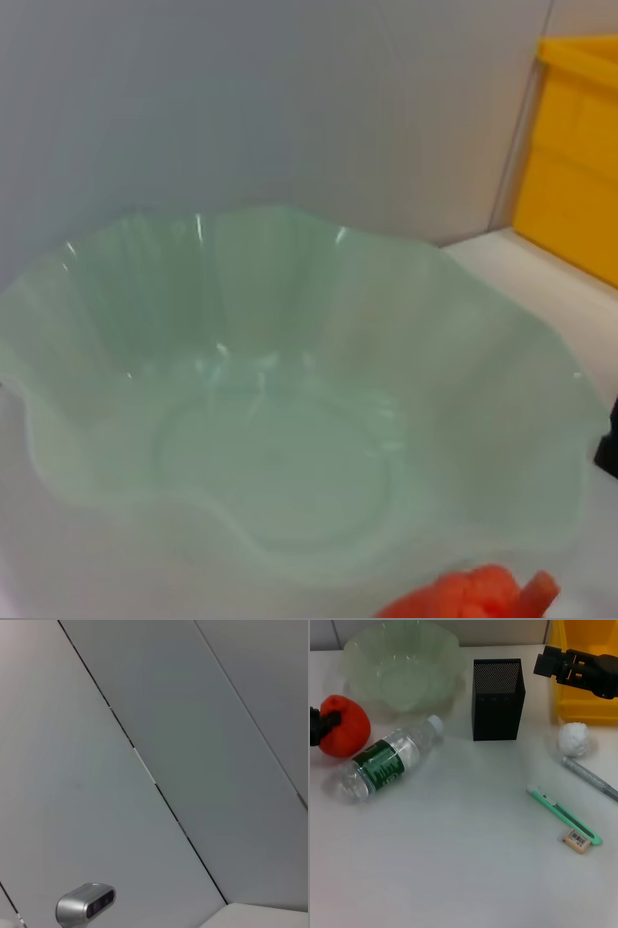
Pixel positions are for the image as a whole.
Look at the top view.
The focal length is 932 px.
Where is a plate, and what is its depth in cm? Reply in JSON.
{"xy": [83, 341], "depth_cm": 36.8}
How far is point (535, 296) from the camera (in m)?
0.508
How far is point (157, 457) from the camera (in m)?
0.351
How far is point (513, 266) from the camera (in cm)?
53.7
